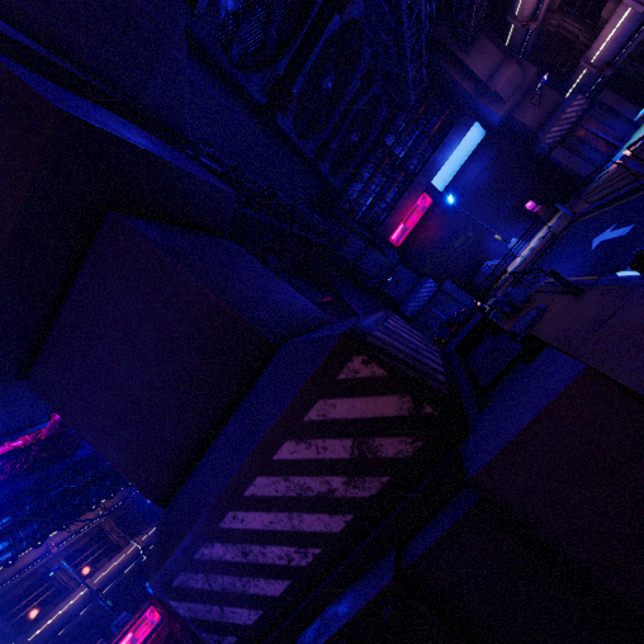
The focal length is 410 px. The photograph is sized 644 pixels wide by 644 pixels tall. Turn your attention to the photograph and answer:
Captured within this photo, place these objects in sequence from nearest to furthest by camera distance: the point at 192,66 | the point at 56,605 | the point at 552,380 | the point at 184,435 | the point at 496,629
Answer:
1. the point at 552,380
2. the point at 496,629
3. the point at 184,435
4. the point at 192,66
5. the point at 56,605

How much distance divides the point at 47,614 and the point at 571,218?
38987 millimetres

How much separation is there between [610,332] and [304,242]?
22602 mm

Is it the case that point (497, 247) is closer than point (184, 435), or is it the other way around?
point (184, 435)

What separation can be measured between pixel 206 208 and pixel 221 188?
1.72 ft

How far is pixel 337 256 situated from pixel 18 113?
85.6 ft

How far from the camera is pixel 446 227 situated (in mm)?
30621

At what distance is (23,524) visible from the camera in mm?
17803

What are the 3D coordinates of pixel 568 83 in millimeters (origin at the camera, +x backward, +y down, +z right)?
(-26336, -14009, 14488)

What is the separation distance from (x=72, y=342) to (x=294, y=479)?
2.45 m

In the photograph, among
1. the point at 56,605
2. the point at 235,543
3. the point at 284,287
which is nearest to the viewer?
the point at 235,543

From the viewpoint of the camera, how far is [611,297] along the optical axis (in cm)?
996

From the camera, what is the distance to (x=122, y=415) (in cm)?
353

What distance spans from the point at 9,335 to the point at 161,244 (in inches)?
66.1

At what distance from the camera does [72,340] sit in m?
3.59

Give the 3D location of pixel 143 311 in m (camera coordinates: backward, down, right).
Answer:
(-3.38, -0.08, -1.52)

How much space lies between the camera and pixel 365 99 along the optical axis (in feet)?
68.8

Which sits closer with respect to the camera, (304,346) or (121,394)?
(304,346)

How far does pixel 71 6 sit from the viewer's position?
371 cm

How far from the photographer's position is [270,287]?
4.58 metres

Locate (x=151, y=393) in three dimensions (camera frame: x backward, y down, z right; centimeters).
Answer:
(-343, 64, -151)

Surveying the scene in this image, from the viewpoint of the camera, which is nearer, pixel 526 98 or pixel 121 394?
pixel 121 394

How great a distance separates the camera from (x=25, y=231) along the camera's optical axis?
3.22 m
